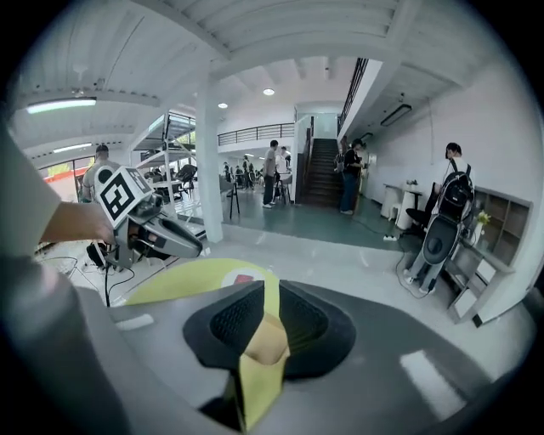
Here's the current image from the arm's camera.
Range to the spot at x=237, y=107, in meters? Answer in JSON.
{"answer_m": 5.65}

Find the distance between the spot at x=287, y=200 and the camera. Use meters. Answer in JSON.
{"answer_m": 3.58}

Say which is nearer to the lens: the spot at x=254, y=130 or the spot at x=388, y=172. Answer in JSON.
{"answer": "spot at x=388, y=172"}

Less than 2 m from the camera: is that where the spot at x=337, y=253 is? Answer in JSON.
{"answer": true}

